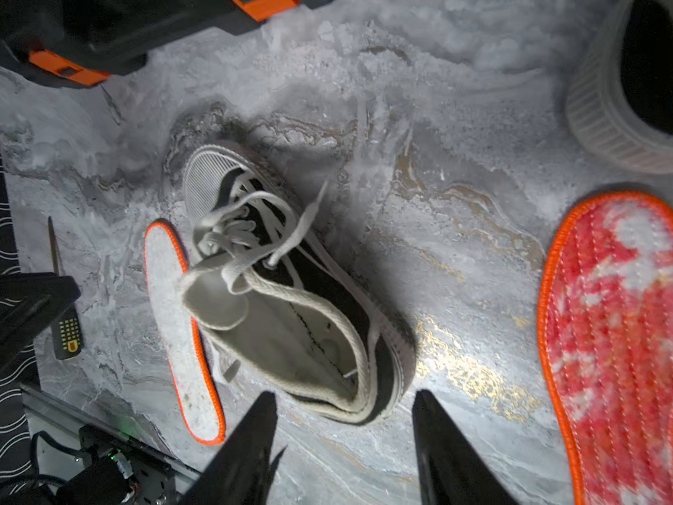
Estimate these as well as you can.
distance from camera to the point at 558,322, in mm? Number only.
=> 176
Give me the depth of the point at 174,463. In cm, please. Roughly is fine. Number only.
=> 38
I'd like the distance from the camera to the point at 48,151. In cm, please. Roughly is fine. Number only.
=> 38
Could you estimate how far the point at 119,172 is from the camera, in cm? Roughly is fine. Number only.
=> 33
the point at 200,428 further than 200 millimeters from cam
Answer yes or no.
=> Yes.
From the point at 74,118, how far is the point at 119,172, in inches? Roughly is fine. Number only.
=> 4
